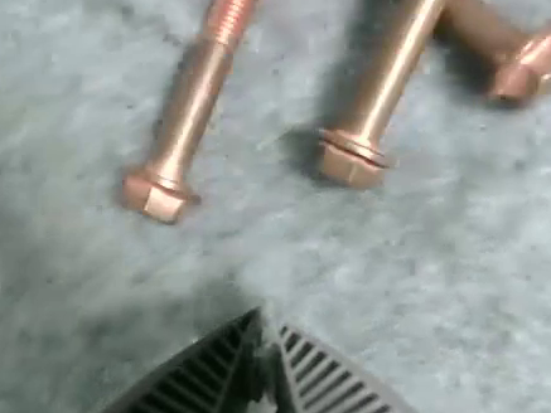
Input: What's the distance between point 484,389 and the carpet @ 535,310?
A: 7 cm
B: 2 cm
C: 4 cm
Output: B
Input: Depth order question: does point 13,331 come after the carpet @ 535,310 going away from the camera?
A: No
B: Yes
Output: B
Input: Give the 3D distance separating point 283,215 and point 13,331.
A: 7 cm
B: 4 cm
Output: A
